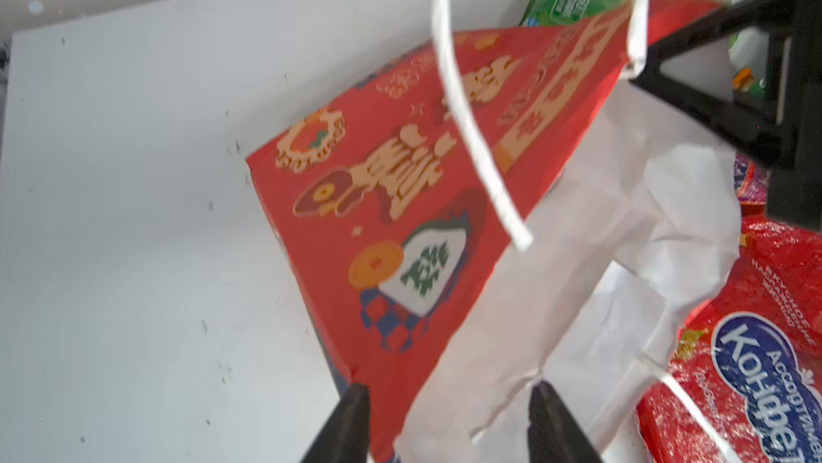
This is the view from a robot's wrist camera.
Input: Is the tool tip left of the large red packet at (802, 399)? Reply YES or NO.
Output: YES
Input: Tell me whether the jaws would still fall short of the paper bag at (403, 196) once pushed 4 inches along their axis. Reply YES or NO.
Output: YES
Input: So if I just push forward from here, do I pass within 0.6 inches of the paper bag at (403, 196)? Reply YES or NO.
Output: NO
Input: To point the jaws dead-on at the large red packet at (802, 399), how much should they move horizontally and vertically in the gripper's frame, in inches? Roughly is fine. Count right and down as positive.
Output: [10, 7]
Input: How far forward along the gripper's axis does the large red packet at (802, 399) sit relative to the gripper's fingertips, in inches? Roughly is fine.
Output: 5
